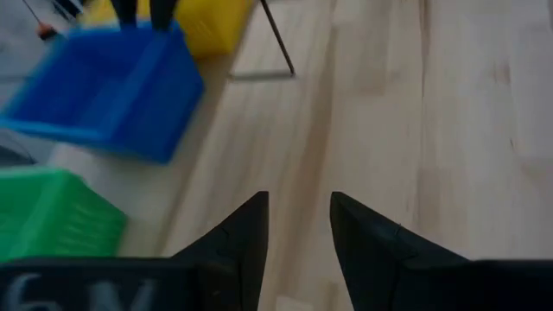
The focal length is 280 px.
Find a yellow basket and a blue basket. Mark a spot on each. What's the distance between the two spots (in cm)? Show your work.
Yellow basket: at (210, 18), depth ≈ 26.1 cm
Blue basket: at (81, 93), depth ≈ 28.8 cm
Offset in the image plane ≈ 15.5 cm
Depth offset = 28.8 − 26.1 = 2.7 cm
Straight-line distance = √(offset in the image plane² + depth offset²) = √(15.5² + 2.7²) = 15.7 cm
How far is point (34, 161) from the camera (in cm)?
203.3
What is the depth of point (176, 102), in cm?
24.3
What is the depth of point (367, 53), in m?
0.422
